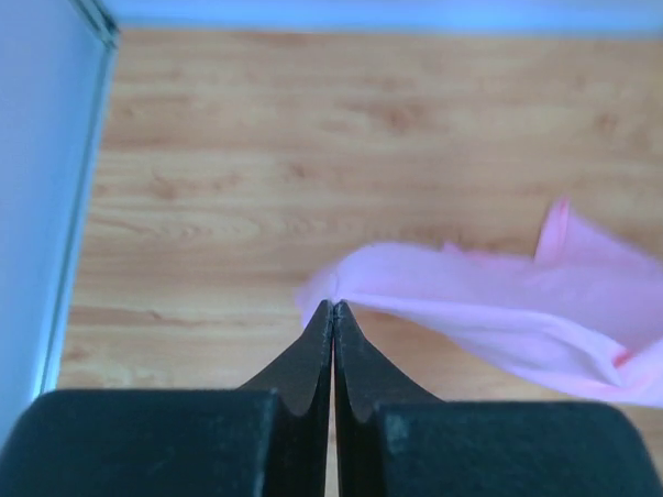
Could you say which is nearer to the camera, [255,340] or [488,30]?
[255,340]

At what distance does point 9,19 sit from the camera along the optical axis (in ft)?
1.73

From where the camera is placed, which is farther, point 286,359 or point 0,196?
point 0,196

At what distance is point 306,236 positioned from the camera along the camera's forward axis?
0.58 meters

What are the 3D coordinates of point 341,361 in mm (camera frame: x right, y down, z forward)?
(2, 24, 93)

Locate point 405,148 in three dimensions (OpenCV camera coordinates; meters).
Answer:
(0.105, -0.142, 0.614)

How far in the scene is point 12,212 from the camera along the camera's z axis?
536 millimetres

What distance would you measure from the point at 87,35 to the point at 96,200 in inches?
11.23

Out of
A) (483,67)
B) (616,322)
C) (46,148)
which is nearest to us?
(616,322)

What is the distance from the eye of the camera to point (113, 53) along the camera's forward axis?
26.14 inches

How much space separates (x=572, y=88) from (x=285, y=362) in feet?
2.35

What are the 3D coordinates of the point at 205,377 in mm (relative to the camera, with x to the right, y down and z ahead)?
(-157, 160, 530)

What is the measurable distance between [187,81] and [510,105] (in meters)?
0.48

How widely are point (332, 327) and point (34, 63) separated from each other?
65.5 cm

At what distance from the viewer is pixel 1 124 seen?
0.52 metres

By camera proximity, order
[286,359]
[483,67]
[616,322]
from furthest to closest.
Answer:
[483,67]
[616,322]
[286,359]

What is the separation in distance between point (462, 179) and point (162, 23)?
524 millimetres

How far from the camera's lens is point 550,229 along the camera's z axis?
1.896ft

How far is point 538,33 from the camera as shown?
669 millimetres

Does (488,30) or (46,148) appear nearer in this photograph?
(46,148)

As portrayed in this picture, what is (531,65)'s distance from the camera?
0.65 meters

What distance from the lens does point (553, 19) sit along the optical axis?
26.14 inches

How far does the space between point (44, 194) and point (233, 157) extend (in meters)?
0.26
